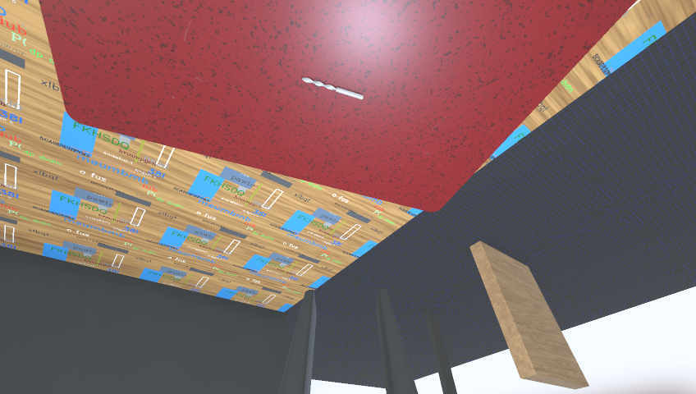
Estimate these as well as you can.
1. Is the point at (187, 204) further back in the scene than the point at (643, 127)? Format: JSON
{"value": false}
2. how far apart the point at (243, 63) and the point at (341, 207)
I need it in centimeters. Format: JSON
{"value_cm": 26.6}
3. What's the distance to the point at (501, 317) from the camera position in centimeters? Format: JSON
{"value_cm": 197.3}
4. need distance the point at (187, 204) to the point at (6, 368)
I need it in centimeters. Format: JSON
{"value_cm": 35.6}
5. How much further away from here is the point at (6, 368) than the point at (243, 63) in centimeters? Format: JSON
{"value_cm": 13.2}
